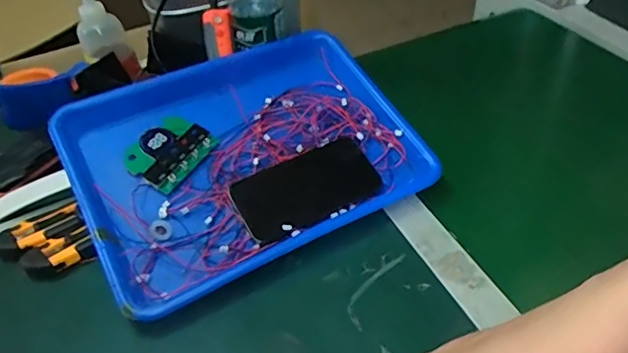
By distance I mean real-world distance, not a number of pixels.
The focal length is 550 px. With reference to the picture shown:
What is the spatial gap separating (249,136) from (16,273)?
25.6 centimetres

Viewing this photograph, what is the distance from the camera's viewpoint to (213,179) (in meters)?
0.551

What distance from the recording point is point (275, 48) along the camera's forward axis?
62.8 cm

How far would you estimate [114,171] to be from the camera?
0.548 m

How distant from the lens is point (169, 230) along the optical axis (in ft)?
1.702

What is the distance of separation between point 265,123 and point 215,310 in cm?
21.4

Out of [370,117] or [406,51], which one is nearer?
[370,117]

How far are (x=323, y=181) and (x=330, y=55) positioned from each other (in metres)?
0.179

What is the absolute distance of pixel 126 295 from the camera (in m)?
0.461

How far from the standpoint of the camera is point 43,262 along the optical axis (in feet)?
1.674

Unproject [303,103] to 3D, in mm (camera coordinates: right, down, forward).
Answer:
(-12, -82, 619)

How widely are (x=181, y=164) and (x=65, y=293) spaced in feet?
0.520

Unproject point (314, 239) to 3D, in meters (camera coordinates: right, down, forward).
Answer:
(0.000, 0.058, 0.503)

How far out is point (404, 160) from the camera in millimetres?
579

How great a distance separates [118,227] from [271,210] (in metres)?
0.142

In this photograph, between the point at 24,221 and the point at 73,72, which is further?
the point at 73,72

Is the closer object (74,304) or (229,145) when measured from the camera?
(74,304)

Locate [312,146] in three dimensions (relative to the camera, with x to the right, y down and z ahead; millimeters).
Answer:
(-1, -32, 581)

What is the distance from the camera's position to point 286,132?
23.27 inches

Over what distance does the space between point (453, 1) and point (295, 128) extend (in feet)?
5.788

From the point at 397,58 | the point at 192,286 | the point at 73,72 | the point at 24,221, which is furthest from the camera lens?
the point at 397,58

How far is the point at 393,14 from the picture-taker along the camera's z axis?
2.057 m

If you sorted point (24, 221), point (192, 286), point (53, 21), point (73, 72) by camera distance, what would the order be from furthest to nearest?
point (53, 21) → point (73, 72) → point (24, 221) → point (192, 286)
